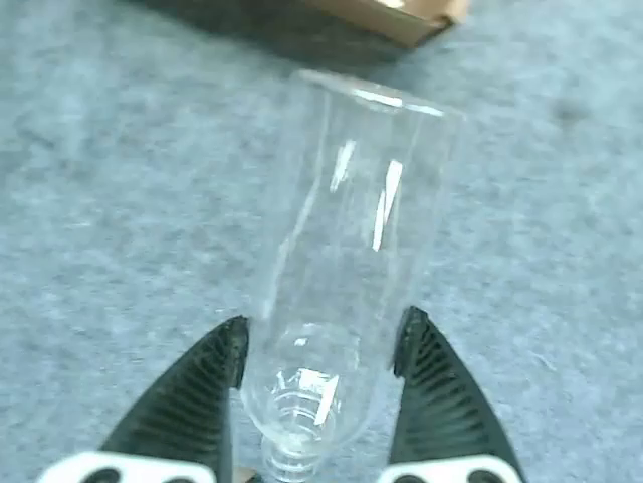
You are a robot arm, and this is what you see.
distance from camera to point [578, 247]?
Estimated at 21.5 cm.
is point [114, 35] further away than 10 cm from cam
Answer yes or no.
yes
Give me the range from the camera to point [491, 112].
Close to 20.0 cm.
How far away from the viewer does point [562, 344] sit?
Around 22.5 cm.
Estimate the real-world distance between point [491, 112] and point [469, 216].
That's roughly 4.7 cm.
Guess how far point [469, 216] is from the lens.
Roughly 20.9 cm from the viewpoint.
